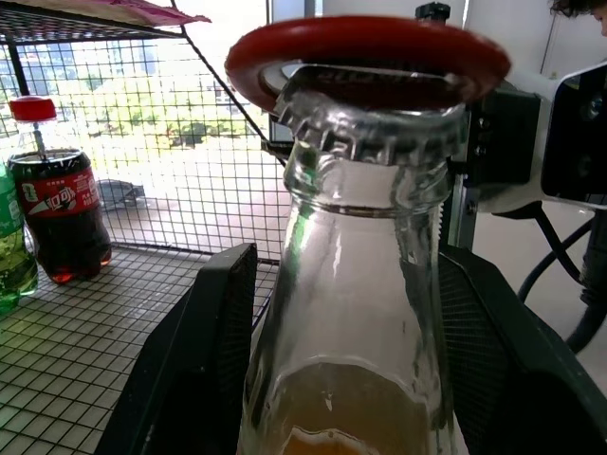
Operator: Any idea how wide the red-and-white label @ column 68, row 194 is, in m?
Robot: 0.032m
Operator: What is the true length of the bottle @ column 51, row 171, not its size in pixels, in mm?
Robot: 158mm
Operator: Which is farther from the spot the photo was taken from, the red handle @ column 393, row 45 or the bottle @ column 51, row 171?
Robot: The bottle
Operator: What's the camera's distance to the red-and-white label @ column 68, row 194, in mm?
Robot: 311mm
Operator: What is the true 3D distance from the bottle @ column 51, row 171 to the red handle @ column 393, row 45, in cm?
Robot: 33.0cm
